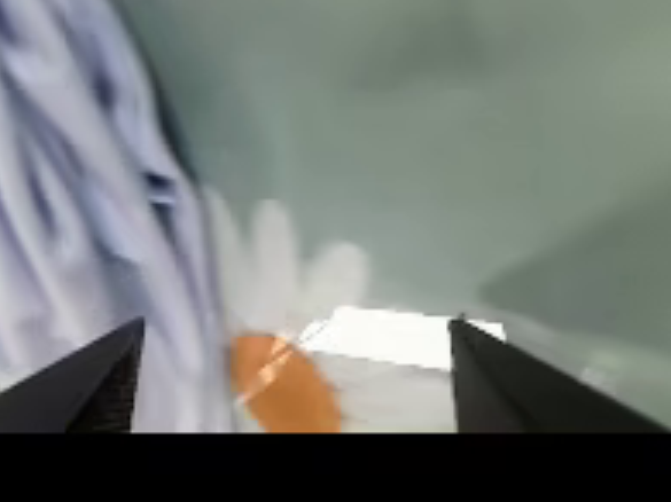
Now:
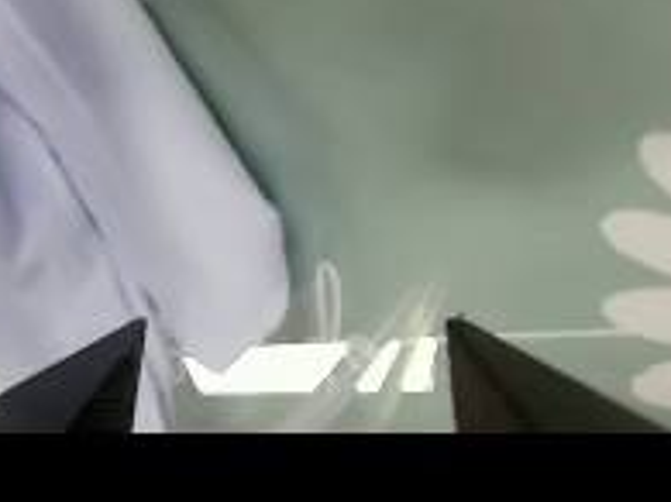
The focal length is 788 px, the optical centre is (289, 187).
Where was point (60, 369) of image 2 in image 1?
on the gripper
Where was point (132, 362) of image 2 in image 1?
on the gripper
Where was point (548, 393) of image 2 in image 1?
on the gripper
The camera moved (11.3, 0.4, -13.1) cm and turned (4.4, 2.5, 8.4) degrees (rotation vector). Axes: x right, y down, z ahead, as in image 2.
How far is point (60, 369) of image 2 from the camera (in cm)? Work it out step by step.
Match in image 1: it moves with the camera, so can't triangulate
Estimated depth ≈ 15.9 cm
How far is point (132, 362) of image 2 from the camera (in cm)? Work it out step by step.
Match in image 1: it moves with the camera, so can't triangulate
Estimated depth ≈ 18.1 cm
